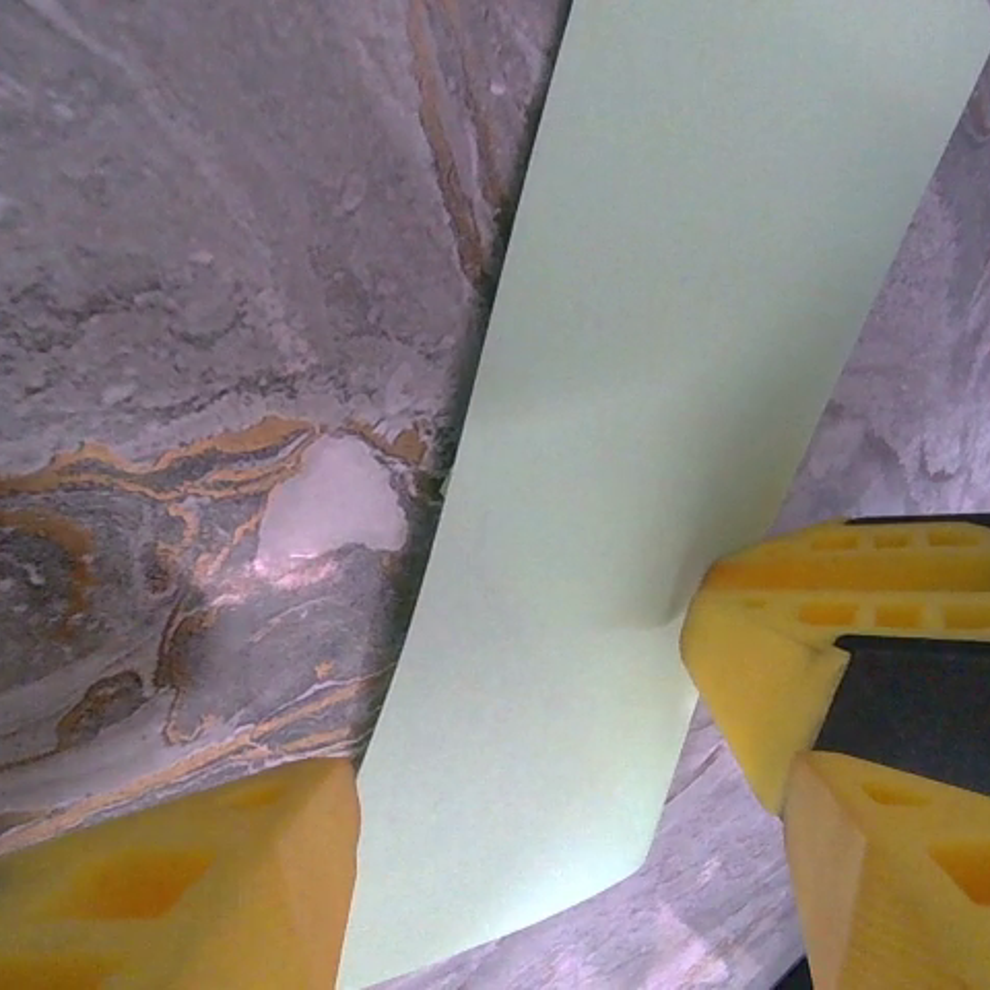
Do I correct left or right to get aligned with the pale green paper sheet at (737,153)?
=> Should be right.
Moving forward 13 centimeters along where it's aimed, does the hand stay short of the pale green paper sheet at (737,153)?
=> No
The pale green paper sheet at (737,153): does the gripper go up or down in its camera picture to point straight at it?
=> Move up in the image.
